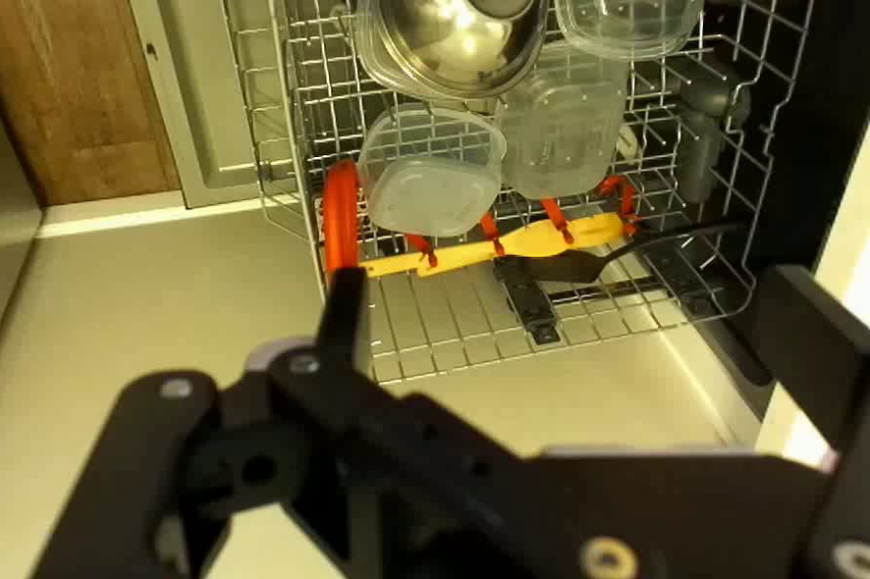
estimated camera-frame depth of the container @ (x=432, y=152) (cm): 78.3
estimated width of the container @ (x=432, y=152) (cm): 16.6
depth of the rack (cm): 95.1
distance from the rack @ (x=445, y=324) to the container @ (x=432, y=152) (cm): 26.9
